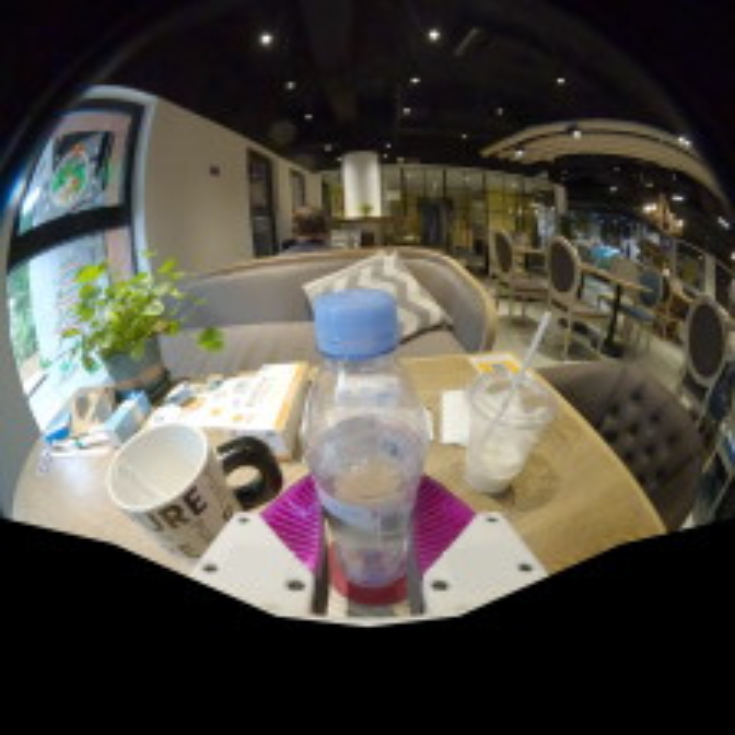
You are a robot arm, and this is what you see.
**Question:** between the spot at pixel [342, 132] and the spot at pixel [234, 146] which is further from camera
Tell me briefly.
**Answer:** Probably the spot at pixel [342, 132].

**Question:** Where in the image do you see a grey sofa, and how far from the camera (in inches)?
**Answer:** [457, 300], 44 in

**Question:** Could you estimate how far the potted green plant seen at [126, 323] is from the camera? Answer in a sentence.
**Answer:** I'd estimate 14 in.

